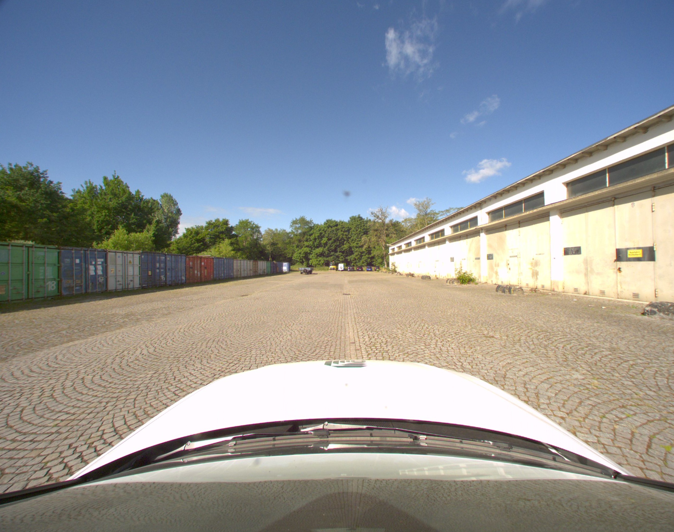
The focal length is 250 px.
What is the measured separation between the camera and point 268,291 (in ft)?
55.2

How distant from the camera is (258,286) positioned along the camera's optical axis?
69.1ft

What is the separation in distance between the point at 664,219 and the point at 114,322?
16938 millimetres

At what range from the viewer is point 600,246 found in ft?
31.5

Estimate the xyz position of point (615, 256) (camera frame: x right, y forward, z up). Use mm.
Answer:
(9883, 9116, 282)

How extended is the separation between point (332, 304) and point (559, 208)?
10.9 metres

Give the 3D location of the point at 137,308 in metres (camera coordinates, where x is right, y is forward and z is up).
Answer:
(-7.97, 9.84, -1.71)

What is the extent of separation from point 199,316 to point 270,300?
3620 mm

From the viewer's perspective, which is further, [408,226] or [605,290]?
[408,226]

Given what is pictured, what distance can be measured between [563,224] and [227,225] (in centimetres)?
6574

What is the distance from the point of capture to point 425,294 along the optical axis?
40.4 ft

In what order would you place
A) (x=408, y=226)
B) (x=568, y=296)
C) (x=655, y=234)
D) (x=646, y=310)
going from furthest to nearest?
1. (x=408, y=226)
2. (x=568, y=296)
3. (x=655, y=234)
4. (x=646, y=310)

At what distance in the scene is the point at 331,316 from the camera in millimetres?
7881

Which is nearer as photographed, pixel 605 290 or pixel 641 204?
pixel 641 204

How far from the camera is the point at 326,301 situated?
11.2 meters

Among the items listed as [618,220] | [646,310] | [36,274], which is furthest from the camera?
[36,274]

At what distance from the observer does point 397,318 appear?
7.09 metres

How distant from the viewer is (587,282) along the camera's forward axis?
10120 mm

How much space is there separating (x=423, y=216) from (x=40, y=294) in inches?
2290

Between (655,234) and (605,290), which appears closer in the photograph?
(655,234)

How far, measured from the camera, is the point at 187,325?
270 inches

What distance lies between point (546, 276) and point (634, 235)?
4.05 metres

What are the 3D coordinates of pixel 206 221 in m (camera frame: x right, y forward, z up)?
(-34.27, 63.88, 10.66)
